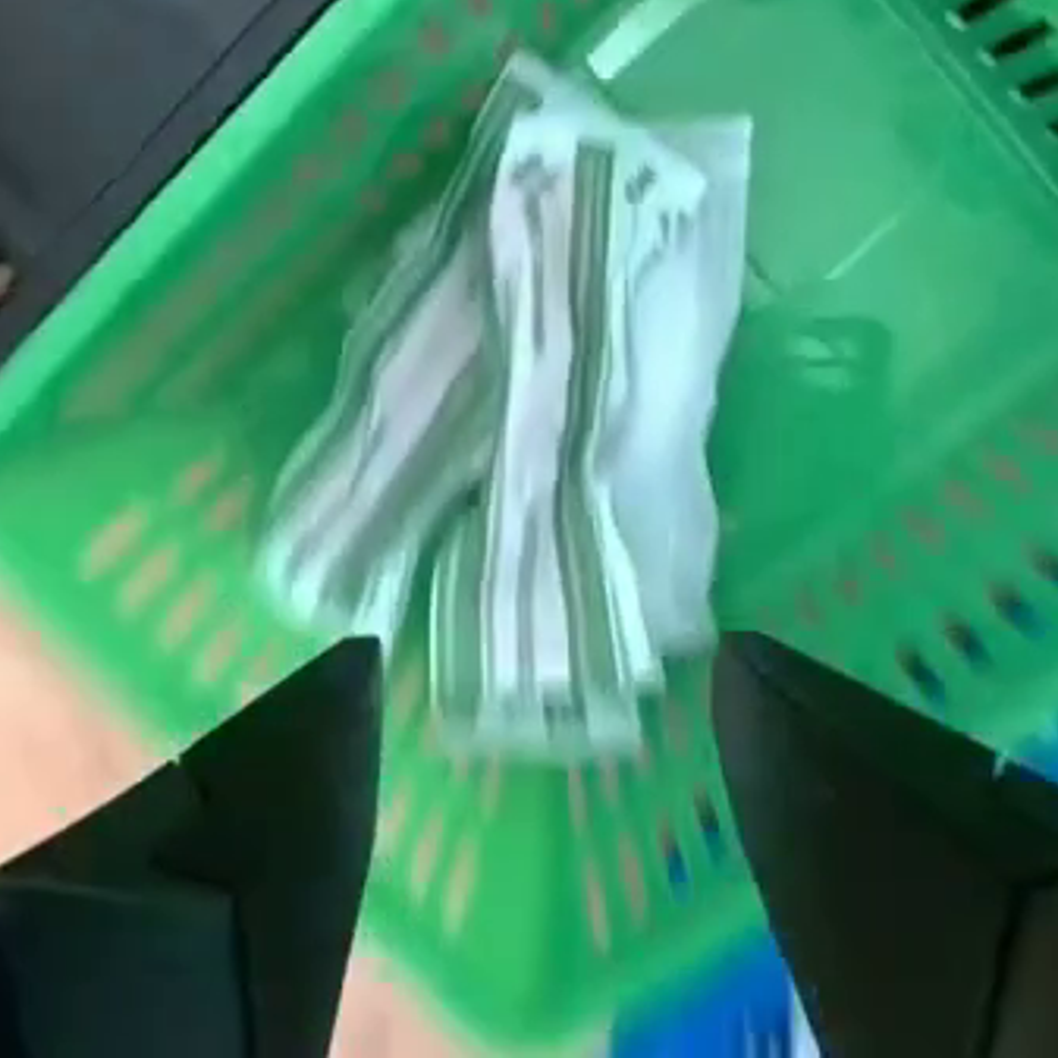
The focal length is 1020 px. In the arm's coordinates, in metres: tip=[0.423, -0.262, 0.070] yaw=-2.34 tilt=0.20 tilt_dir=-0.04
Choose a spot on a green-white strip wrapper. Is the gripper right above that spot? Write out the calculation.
Green-white strip wrapper: at (535, 466)
Spot straight below the gripper: (556, 576)
Gap right in the picture ≈ -0.003 m
Gap up in the picture ≈ 0.016 m
Picture right, in the arm's axes = (cos(yaw), sin(yaw)) = (cos(-2.34), sin(-2.34)) = (-0.696, -0.718)
Picture up, in the arm's axes = (-sin(yaw), cos(yaw)) = (0.718, -0.696)
Move = gap right × picture right + gap up × picture up = -0.003 × (-0.696, -0.718) + 0.016 × (0.718, -0.696) = (0.014, -0.009) m
Goal = tip + move = (0.423, -0.262) + (0.014, -0.009) = (0.437, -0.271) m
Distance to move = √(0.014² + (-0.009)²) = 0.017 m
Lined up (within 0.02 m)? 0.017 < 0.02, so yes
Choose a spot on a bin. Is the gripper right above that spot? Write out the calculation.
Bin: at (946, 302)
Spot straight below the gripper: (556, 576)
Gap right in the picture ≈ 0.058 m
Gap up in the picture ≈ 0.038 m
Picture right, in the arm's axes = (cos(yaw), sin(yaw)) = (cos(-2.34), sin(-2.34)) = (-0.696, -0.718)
Picture up, in the arm's axes = (-sin(yaw), cos(yaw)) = (0.718, -0.696)
Move = gap right × picture right + gap up × picture up = 0.058 × (-0.696, -0.718) + 0.038 × (0.718, -0.696) = (-0.013, -0.068) m
Goal = tip + move = (0.423, -0.262) + (-0.013, -0.068) = (0.410, -0.330) m
Distance to move = √((-0.013)² + (-0.068)²) = 0.069 m
Lined up (within 0.02 m)? 0.069 ≥ 0.02, so no
